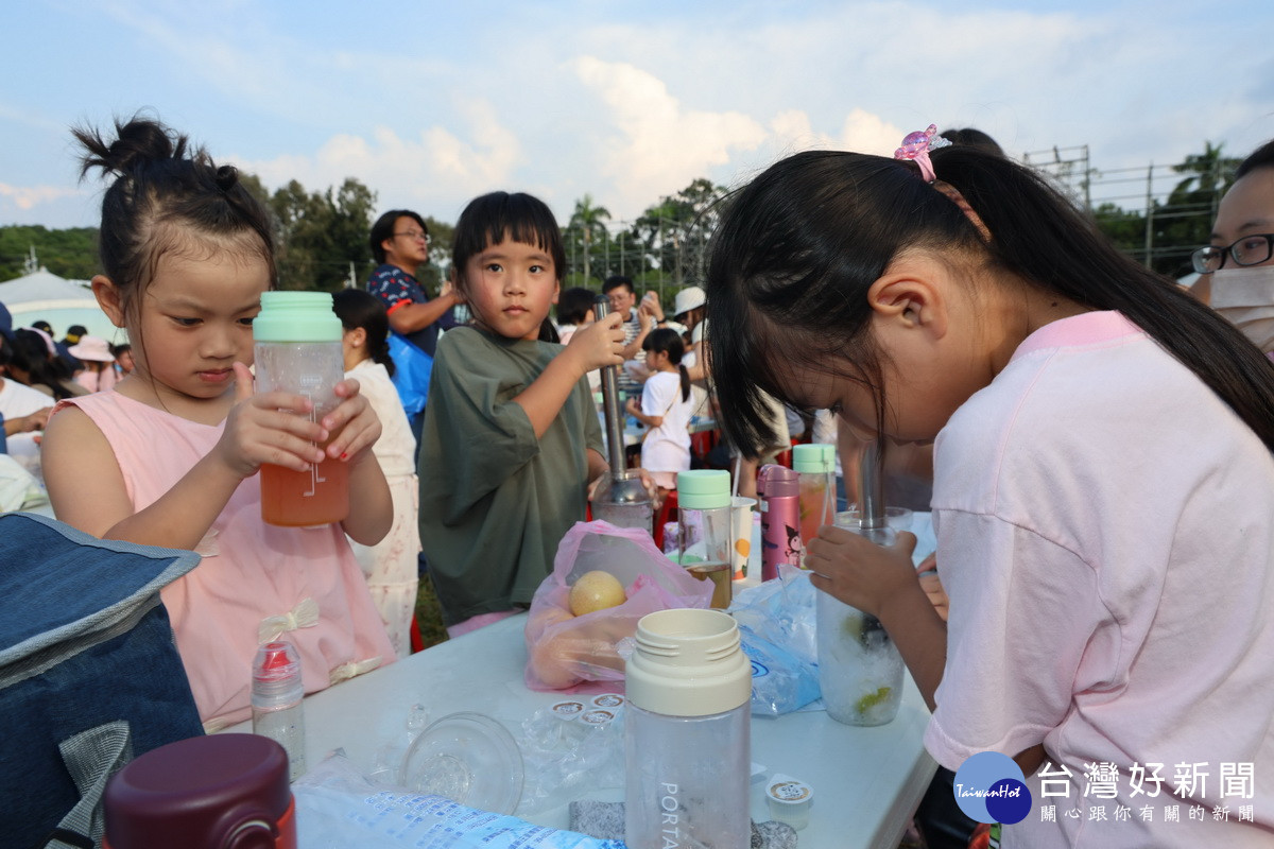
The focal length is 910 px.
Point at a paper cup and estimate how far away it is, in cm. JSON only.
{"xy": [740, 534], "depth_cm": 119.7}
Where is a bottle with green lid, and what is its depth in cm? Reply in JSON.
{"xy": [308, 376], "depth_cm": 74.3}
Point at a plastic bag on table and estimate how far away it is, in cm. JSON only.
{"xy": [609, 626], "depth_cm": 82.5}
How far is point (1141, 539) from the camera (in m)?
0.56
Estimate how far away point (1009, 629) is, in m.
0.58
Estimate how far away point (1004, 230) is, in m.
0.69
